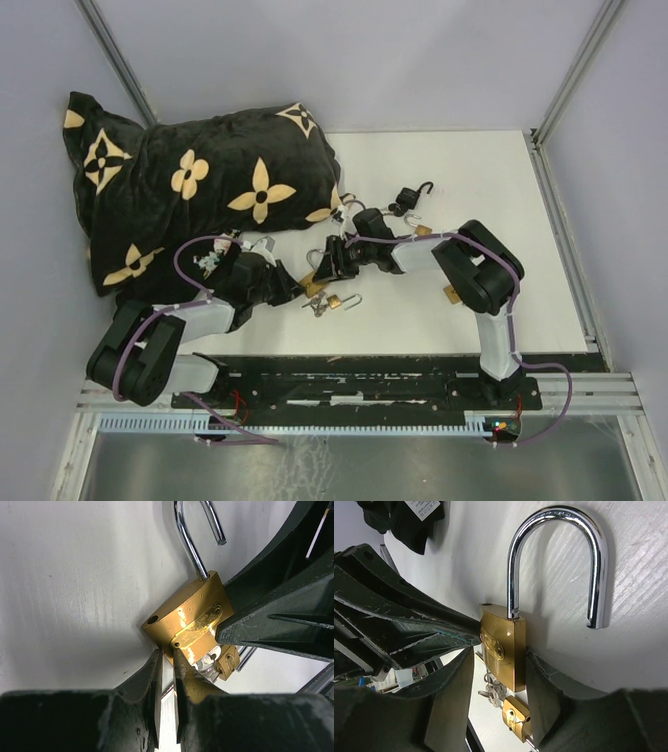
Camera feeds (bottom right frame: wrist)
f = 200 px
Operator: How far apart are the jaw tips and the brass padlock at <502, 632>? Reply in plain English.
Robot: Around 1.9 centimeters to the brass padlock at <502, 632>.
Operator: How far off are the gripper fingertips from the small padlock at <515, 716>? Reply in plain English.
Robot: About 5.8 centimeters from the small padlock at <515, 716>.
